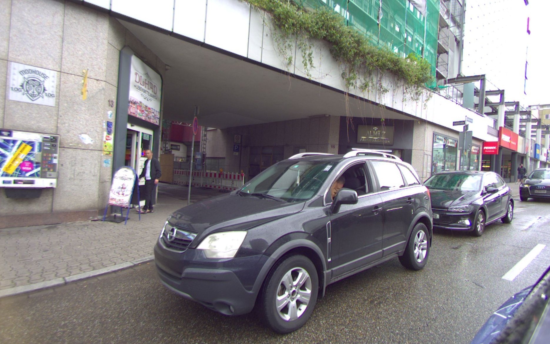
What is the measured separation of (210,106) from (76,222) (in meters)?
11.1

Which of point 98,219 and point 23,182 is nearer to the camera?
point 23,182

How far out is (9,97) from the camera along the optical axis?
5446 mm

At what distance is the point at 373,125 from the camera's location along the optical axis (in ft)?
52.1

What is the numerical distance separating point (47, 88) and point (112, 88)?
1.26 meters

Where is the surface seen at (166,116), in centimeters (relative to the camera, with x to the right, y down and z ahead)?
(-753, -375, 2016)

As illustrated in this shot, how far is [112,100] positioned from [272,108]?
9.79 meters

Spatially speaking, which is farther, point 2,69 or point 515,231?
point 515,231

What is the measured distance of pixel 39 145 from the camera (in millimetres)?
5555

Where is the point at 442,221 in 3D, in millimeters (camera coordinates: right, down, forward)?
(3803, 1080, 6698)

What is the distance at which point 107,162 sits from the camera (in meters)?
6.72

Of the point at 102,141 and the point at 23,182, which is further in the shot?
the point at 102,141

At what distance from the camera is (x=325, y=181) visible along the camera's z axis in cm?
332

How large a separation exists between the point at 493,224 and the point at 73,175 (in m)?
10.3

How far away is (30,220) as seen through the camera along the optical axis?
5704mm

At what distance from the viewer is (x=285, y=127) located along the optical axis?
60.8 ft

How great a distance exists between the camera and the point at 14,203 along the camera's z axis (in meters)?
5.56

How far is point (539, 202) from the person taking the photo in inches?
523

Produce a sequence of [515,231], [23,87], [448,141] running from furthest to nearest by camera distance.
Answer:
[448,141]
[515,231]
[23,87]

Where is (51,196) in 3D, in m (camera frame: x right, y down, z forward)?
(-4.61, 0.49, 5.92)

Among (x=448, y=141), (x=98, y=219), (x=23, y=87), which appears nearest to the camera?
(x=23, y=87)

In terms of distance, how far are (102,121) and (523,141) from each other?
114ft

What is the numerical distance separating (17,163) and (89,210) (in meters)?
1.54
